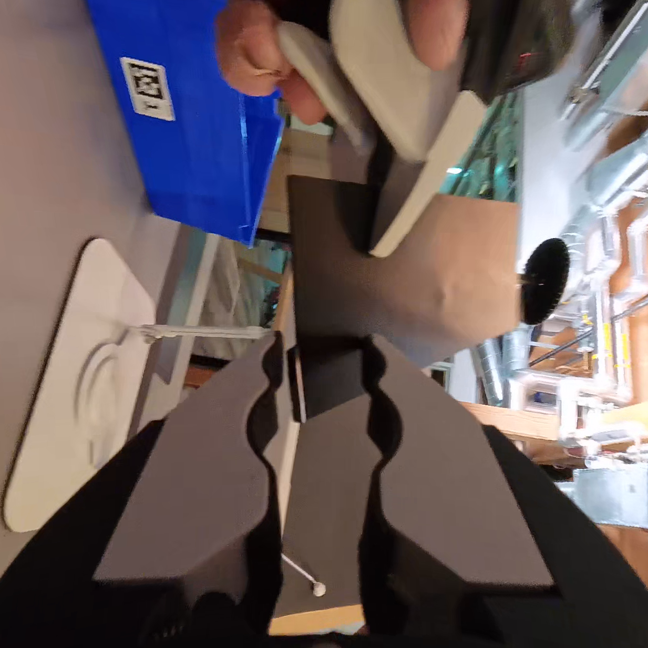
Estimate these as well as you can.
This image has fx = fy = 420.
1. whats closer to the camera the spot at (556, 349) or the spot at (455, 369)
the spot at (556, 349)
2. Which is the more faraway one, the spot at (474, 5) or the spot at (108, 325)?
the spot at (108, 325)
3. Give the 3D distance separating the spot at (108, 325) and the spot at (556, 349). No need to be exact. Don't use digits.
three hundred eighty-seven centimetres
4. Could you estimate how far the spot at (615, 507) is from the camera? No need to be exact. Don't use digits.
two hundred thirteen centimetres
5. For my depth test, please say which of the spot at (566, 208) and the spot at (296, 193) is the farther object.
the spot at (566, 208)
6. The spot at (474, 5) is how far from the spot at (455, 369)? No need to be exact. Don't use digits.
four hundred fifty centimetres
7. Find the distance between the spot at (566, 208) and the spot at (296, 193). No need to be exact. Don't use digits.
four hundred fourteen centimetres
